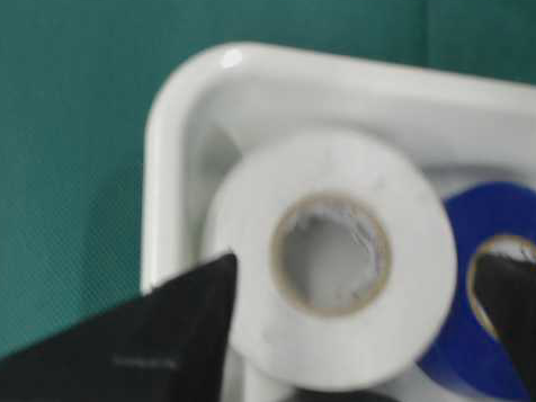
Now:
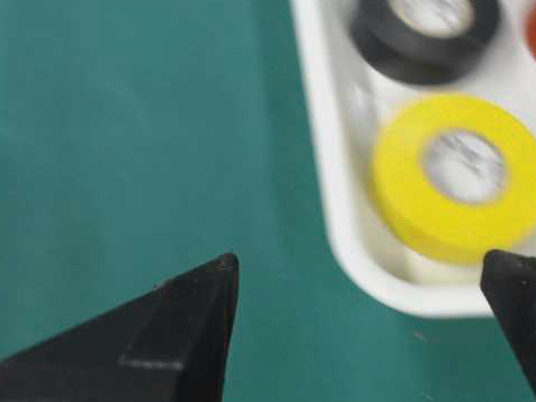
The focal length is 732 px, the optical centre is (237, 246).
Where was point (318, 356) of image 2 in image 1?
out of view
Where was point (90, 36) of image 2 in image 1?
out of view
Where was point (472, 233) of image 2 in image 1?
out of view
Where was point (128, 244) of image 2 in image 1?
out of view
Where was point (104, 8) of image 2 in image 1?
out of view
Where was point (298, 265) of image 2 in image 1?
out of view
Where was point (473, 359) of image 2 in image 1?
out of view
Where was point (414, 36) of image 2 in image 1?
out of view
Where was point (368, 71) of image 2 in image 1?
out of view
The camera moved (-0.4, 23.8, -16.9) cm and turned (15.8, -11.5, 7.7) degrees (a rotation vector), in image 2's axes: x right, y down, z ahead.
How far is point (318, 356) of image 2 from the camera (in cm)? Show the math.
Same point in image 1: out of view, so can't triangulate
Estimated depth ~ 29.1 cm
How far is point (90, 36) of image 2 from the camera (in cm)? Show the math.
Same point in image 1: out of view, so can't triangulate
Estimated depth ~ 34.9 cm
